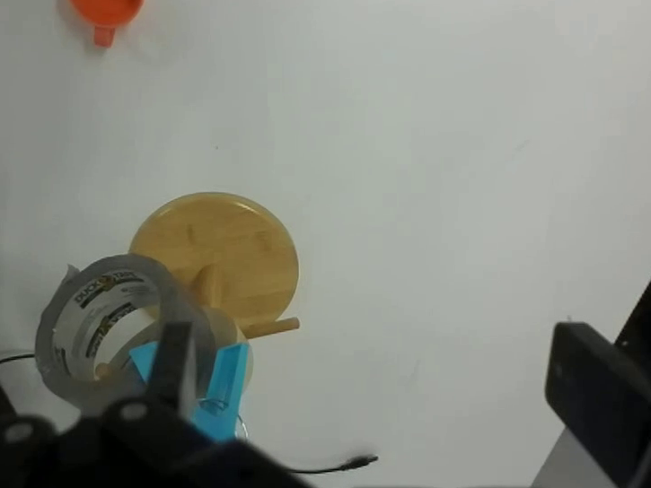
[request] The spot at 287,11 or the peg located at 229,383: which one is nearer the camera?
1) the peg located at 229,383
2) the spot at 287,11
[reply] 1
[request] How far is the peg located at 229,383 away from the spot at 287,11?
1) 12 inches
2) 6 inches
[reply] 1
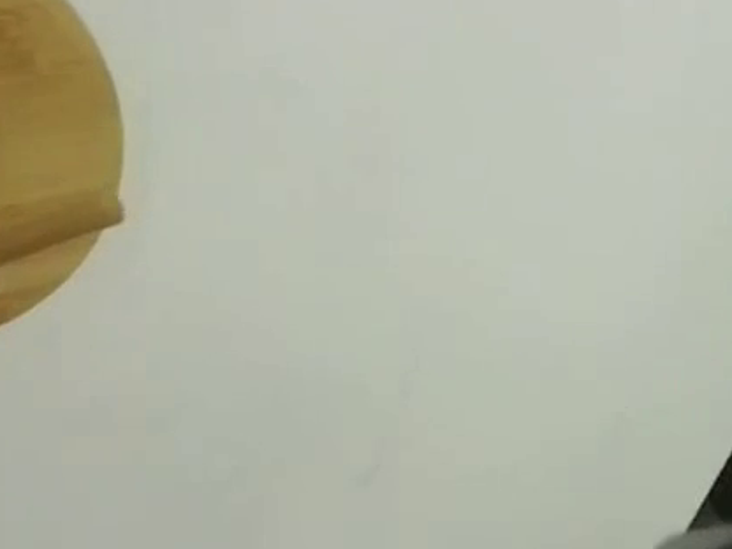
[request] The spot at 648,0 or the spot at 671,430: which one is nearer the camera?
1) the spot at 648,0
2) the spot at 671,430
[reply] 1
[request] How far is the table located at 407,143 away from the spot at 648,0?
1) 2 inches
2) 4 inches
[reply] 2
